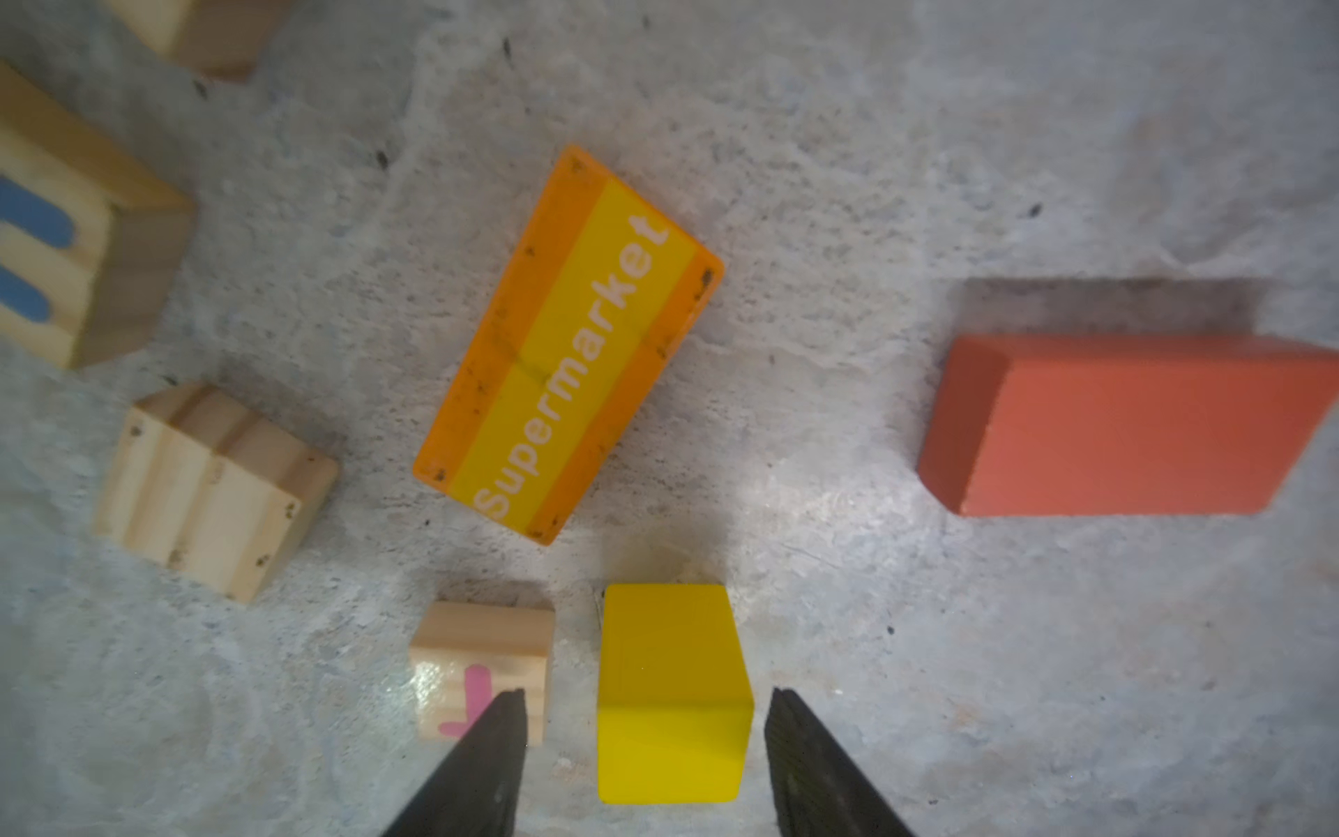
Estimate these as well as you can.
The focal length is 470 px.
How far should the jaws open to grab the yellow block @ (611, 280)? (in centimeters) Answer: 2.8 centimetres
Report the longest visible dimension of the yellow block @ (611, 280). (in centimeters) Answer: 5.7 centimetres
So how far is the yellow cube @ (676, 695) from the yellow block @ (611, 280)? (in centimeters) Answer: 6.9 centimetres
